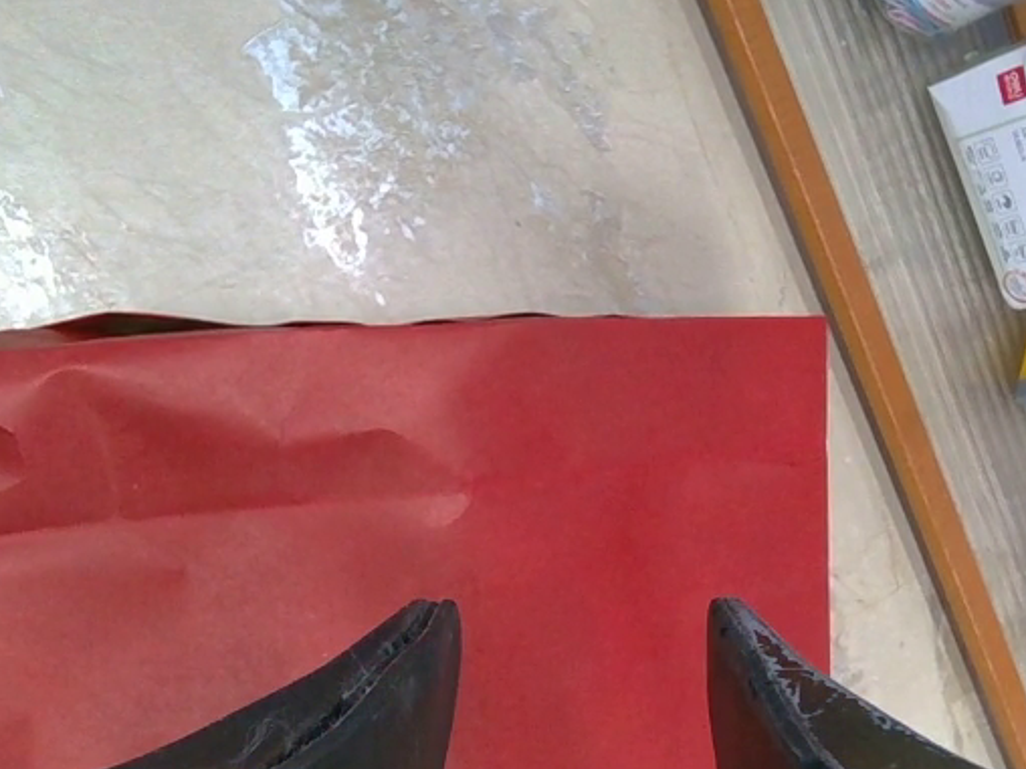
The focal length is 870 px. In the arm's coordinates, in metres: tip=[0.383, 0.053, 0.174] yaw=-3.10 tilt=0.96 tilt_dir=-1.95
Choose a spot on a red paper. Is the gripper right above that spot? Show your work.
Red paper: at (211, 489)
Going straight down, the gripper lands at: (427, 566)
Error right in the picture ≈ -0.050 m
Error up in the picture ≈ 0.019 m
Picture right, in the arm's axes = (cos(yaw), sin(yaw)) = (cos(-3.10), sin(-3.10)) = (-0.999, -0.042)
Picture up, in the arm's axes = (-sin(yaw), cos(yaw)) = (0.042, -0.999)
Move = error right · picture right + error up · picture up = -0.050 · (-0.999, -0.042) + 0.019 · (0.042, -0.999) = (0.051, -0.017) m
Goal = tip + move = (0.383, 0.053) + (0.051, -0.017) = (0.434, 0.036) m
Length of the move = √(0.051² + (-0.017)²) = 0.054 m
Lined up (within 0.02 m)? 0.054 ≥ 0.02, so no
